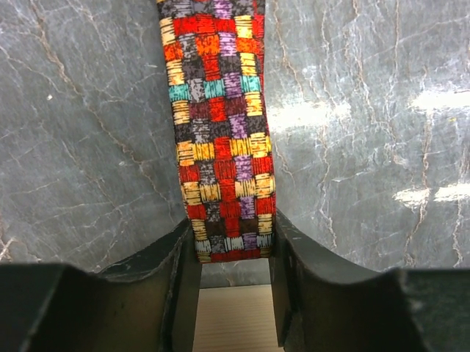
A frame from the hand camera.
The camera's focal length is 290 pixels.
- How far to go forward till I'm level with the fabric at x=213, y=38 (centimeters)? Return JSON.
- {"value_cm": 2.6}
